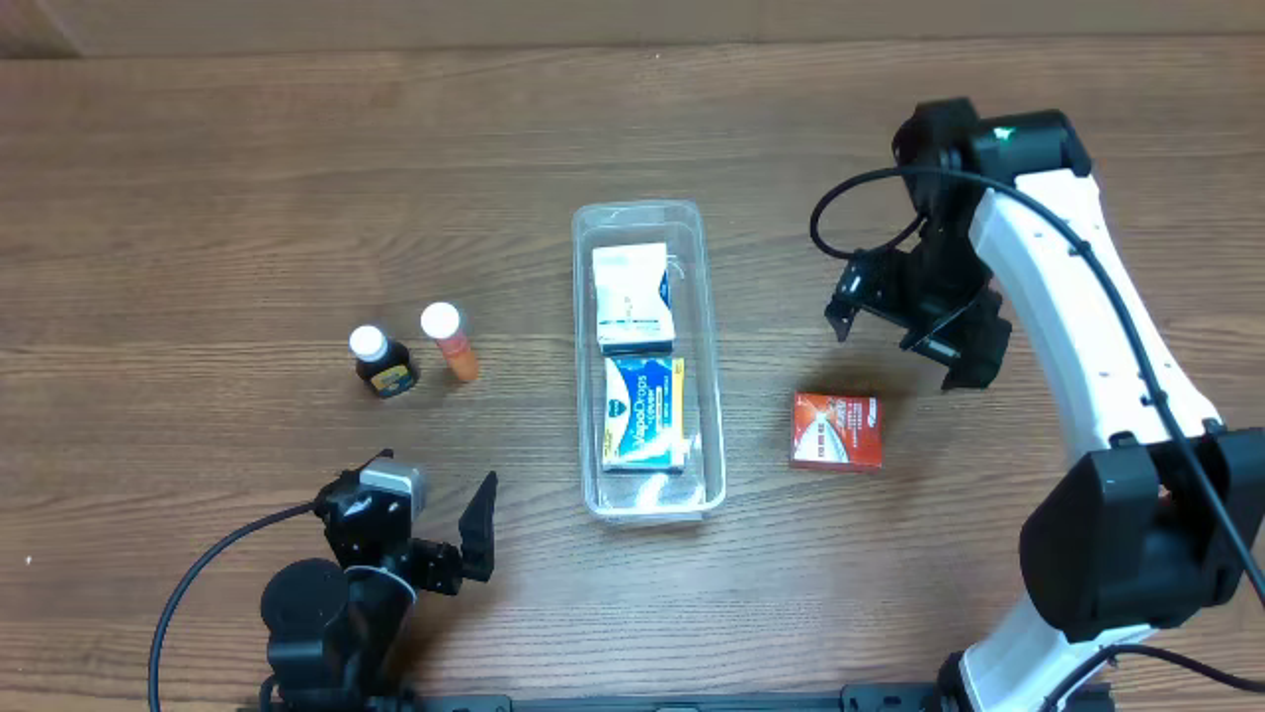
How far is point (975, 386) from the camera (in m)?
0.72
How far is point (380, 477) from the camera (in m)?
0.78
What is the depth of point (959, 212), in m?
0.58
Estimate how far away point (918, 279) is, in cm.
67.1
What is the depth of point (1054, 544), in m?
0.48
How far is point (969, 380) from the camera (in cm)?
71.4
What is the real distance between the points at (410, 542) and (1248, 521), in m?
0.54
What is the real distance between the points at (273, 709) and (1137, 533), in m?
0.55
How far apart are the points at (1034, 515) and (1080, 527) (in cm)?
4.8
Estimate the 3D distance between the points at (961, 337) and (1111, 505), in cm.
27.9
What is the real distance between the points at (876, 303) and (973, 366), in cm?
9.1
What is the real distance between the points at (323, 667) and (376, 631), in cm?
8.1
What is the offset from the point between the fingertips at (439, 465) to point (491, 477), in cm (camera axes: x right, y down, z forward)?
4.8, 0.7, -2.2
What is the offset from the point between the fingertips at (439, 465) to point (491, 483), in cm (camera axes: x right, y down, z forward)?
4.8, 1.2, -2.4
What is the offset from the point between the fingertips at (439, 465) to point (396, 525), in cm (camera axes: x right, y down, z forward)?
-2.0, 3.9, -6.8
